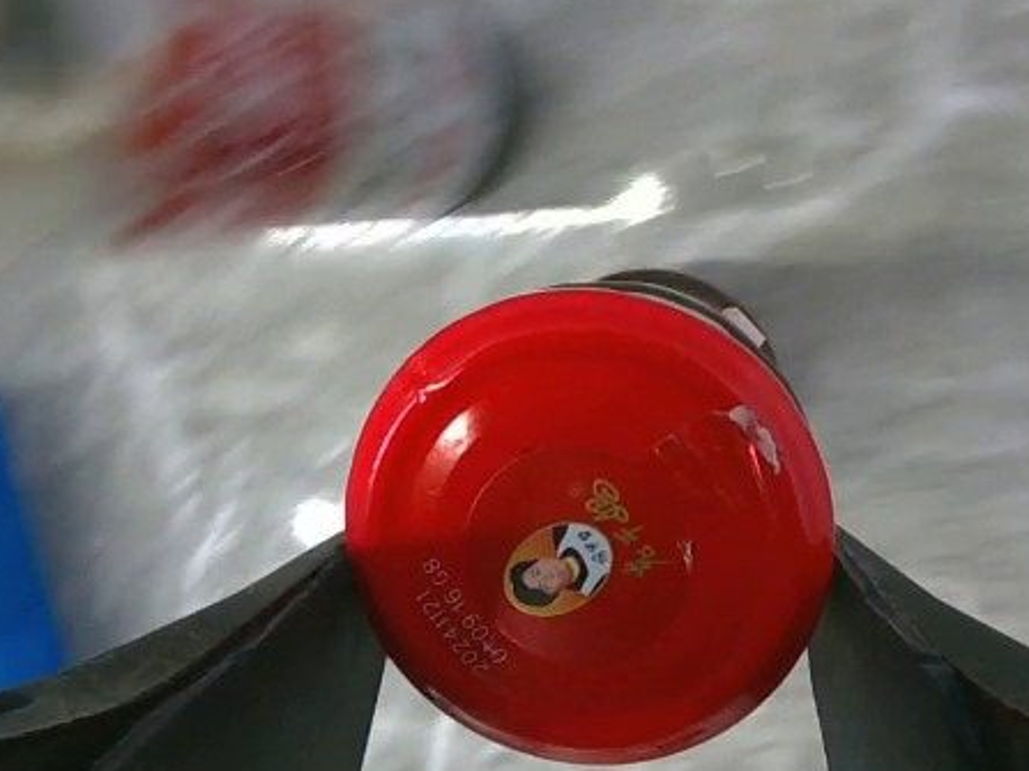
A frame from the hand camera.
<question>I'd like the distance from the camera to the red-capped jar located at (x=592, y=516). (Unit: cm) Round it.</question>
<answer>12</answer>
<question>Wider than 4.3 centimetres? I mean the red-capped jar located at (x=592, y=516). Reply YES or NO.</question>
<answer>YES</answer>
